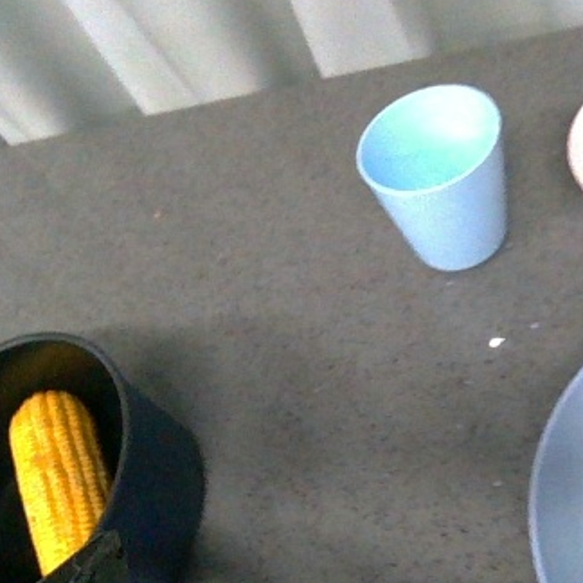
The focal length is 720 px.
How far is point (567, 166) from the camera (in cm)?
43.2
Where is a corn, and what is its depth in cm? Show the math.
Position in the image: (62, 477)
Endpoints: (19, 489), (104, 468)
Size in pixels = sqrt((104 - 19)^2 + (489 - 468)^2) = 88 px
Physical size ≈ 4.7 cm
Depth = focal length * physical size / size in pixels = 720 * 4.7 / 88 = 38.5 cm
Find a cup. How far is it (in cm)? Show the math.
Position in the image: (430, 153)
Endpoints: (426, 89), (435, 267)
Size in pixels = sqrt((435 - 426)^2 + (267 - 89)^2) = 178 px
Physical size ≈ 9.6 cm
Depth = focal length * physical size / size in pixels = 720 * 9.6 / 178 = 38.8 cm
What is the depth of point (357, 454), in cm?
39.0
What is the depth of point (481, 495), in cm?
35.5
